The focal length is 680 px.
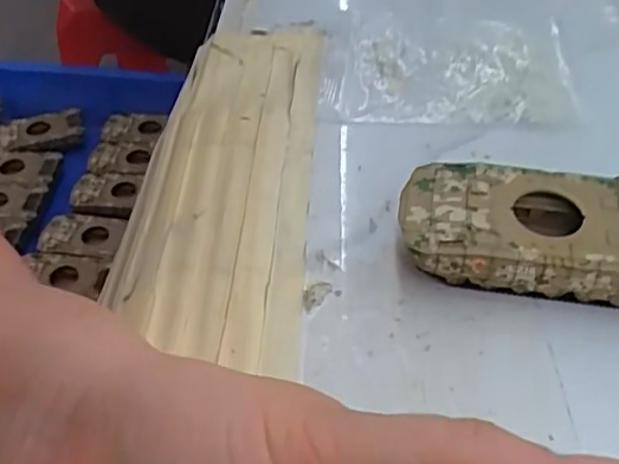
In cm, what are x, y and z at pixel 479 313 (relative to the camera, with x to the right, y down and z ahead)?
(6.1, 2.9, 24.2)

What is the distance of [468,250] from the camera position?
23.1cm

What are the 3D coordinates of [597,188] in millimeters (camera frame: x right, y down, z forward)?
(108, -16, 251)

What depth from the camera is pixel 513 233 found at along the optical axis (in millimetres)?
234

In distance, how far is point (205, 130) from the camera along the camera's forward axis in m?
0.30

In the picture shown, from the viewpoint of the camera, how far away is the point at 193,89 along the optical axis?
1.149 ft

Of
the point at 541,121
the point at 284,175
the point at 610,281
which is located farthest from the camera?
the point at 541,121

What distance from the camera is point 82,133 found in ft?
2.40

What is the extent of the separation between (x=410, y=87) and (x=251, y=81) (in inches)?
3.13

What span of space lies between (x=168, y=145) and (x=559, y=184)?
169 millimetres

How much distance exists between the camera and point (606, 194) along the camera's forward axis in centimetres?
24.7

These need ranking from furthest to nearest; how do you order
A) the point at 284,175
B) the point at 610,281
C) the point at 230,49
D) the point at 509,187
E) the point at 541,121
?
the point at 230,49 > the point at 541,121 > the point at 284,175 > the point at 509,187 > the point at 610,281

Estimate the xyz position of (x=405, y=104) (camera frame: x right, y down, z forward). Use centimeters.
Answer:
(4.6, -6.1, 32.2)

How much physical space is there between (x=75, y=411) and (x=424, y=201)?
14.6 cm

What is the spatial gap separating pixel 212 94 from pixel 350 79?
0.224ft

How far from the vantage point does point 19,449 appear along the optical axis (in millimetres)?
163

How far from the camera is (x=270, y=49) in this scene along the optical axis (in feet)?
1.18

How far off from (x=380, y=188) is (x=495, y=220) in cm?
6.1

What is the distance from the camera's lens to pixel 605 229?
0.24 m

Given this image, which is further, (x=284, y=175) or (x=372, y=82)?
(x=372, y=82)

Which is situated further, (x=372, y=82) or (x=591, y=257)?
(x=372, y=82)

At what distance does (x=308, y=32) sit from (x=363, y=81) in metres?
0.06

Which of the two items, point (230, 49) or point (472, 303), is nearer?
point (472, 303)
